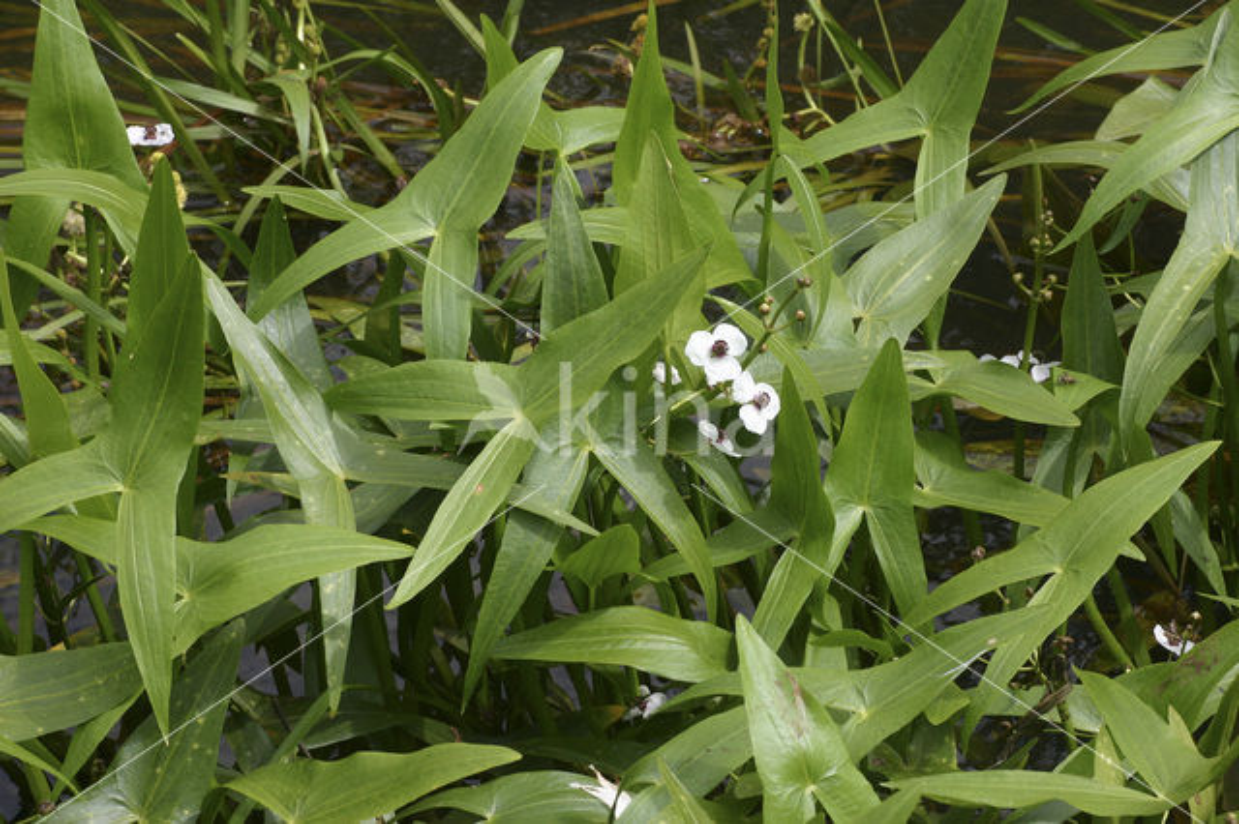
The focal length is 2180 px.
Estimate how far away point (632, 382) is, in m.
0.869
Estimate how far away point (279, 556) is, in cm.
80.4
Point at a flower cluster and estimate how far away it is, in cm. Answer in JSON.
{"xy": [732, 376], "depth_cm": 84.1}
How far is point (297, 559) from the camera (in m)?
0.797
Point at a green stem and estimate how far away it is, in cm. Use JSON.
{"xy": [1032, 296], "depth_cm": 94.2}
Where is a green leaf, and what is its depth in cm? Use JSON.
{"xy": [153, 430], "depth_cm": 80.1}
